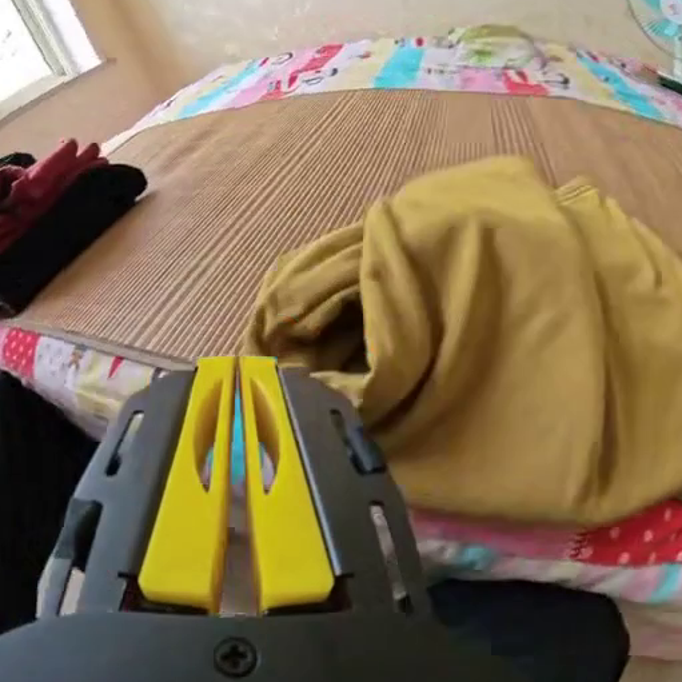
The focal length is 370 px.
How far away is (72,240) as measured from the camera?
2.134ft

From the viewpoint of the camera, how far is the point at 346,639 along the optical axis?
0.152 ft

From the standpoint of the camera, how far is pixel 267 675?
39 mm

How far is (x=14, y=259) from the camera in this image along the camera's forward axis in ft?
1.796

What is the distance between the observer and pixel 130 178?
0.755 meters

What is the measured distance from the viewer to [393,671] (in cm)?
4.3

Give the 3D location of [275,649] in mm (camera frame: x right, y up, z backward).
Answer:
(-7, -44, -43)

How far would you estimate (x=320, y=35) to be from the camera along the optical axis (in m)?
1.636

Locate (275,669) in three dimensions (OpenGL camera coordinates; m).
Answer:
(-0.006, -0.046, -0.040)

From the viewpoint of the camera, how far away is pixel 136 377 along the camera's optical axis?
0.409 meters

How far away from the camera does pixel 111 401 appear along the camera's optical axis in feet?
1.353
